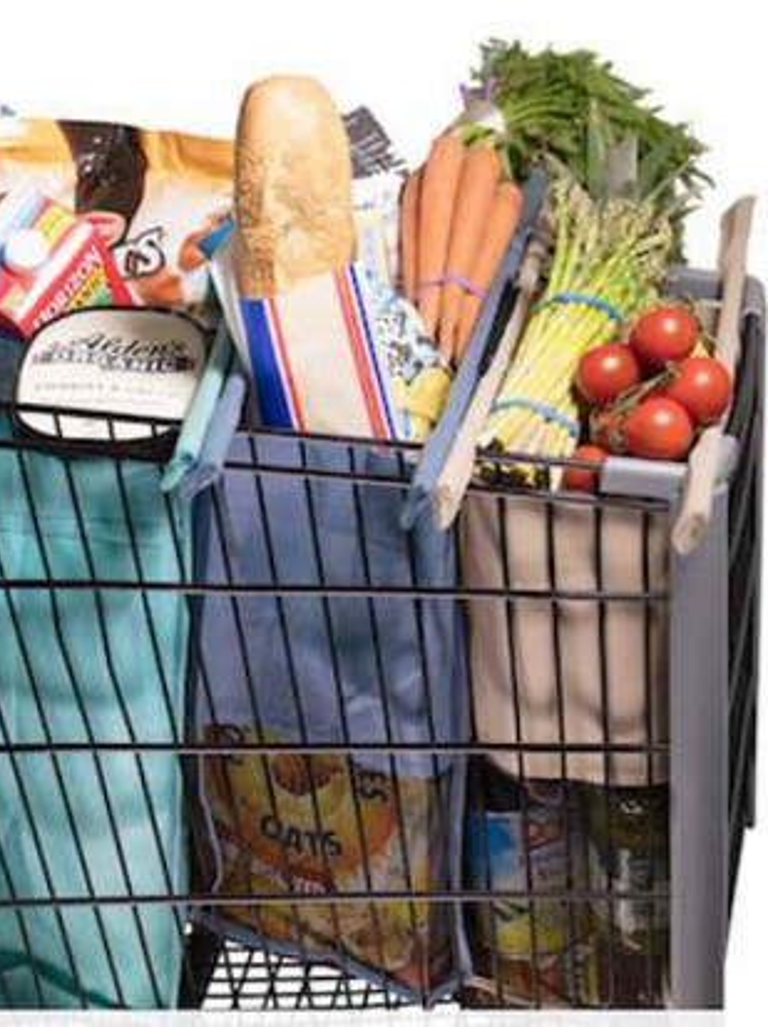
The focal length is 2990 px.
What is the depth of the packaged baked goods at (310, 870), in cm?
348.0
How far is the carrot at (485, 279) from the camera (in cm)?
351.2
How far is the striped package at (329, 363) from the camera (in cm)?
325.2
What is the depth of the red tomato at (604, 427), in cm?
321.7
